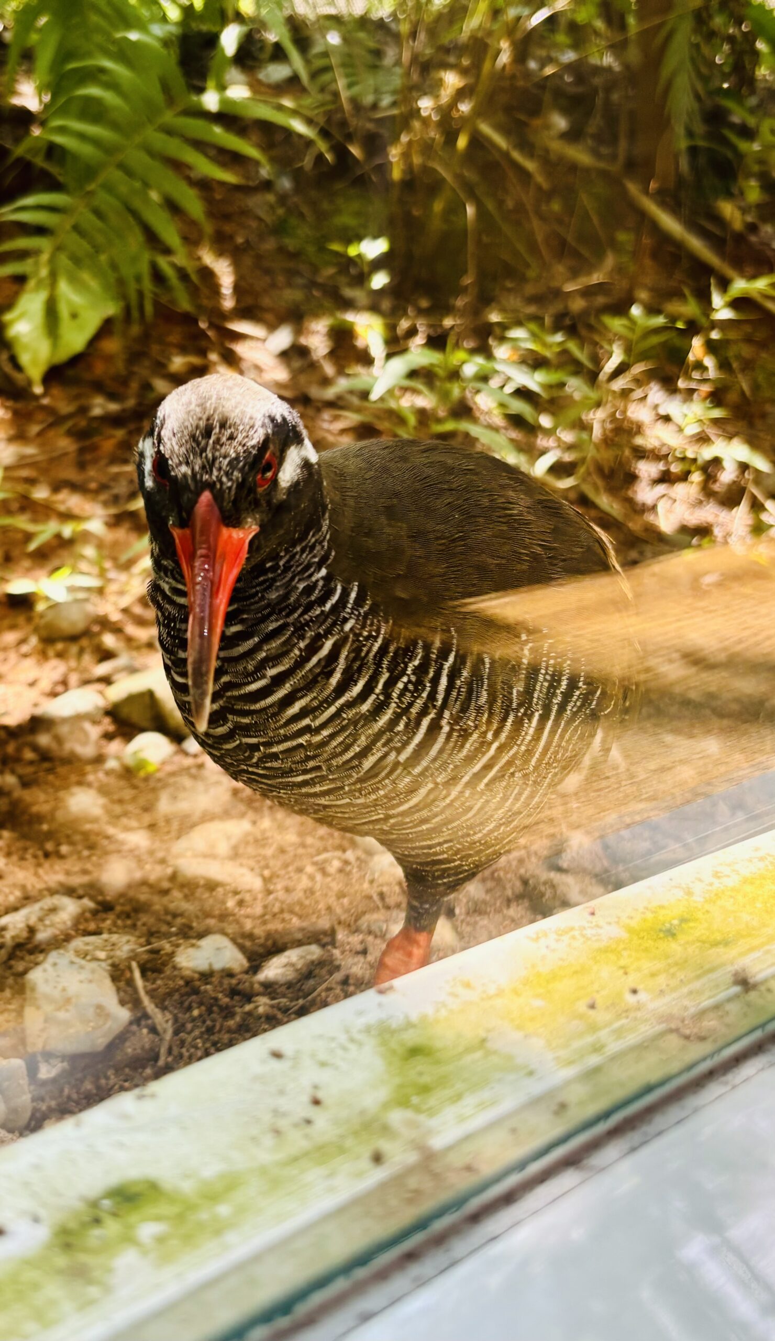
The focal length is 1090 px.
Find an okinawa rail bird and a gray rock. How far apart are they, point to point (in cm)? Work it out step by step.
Okinawa rail bird: at (362, 633), depth ≈ 29.8 cm
Gray rock: at (71, 1006), depth ≈ 31.0 cm
Offset across the image ≈ 13.4 cm
Depth offset = 31.0 − 29.8 = 1.2 cm
Total distance = √(offset across the image² + depth offset²) = √(13.4² + 1.2²) = 13.5 cm
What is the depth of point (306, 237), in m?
0.41
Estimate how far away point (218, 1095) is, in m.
0.23
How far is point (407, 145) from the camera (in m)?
0.41
